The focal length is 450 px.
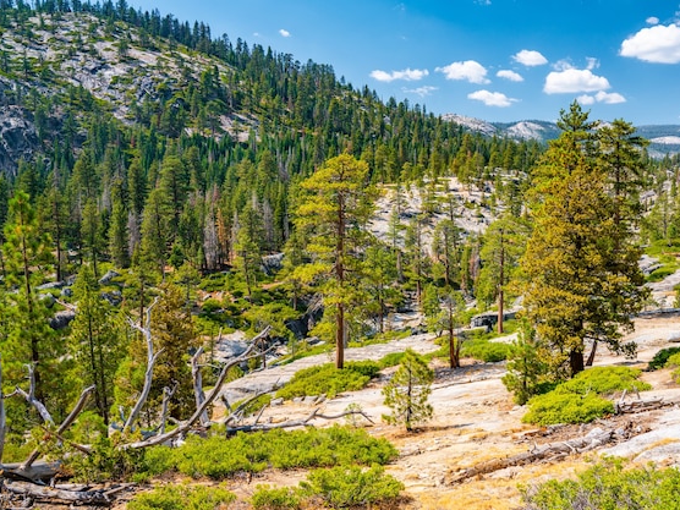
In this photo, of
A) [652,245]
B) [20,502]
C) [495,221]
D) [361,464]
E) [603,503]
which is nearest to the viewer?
[603,503]

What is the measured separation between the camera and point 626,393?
513 inches

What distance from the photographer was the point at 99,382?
24748mm

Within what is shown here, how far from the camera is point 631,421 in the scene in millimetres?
10289

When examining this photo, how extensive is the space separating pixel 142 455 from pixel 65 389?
12.3 m

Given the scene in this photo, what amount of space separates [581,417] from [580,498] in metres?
6.09

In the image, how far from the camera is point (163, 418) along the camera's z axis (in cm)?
1054

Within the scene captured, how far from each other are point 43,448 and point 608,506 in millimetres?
9128

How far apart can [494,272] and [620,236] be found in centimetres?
1926

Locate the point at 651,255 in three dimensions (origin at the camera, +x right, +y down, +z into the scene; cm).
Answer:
(3907, 1, 5615)

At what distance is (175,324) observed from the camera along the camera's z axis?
2050 cm

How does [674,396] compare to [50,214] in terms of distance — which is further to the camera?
[50,214]

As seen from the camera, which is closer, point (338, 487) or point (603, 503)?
point (603, 503)

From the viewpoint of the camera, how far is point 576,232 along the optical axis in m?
15.9

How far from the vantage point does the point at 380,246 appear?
24482 millimetres

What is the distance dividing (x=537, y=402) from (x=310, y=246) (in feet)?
42.9

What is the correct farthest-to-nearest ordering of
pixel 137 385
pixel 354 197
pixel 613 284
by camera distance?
pixel 354 197 > pixel 137 385 > pixel 613 284

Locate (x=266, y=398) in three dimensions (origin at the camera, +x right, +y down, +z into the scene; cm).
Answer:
(-355, 688, 2181)

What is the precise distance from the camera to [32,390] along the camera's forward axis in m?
8.37

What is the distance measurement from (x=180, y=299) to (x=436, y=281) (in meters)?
58.1

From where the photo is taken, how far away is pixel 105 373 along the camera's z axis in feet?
81.8

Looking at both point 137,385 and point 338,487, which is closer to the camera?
point 338,487

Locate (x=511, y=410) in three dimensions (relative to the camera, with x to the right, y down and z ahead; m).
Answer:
(5.71, 5.16, 14.93)
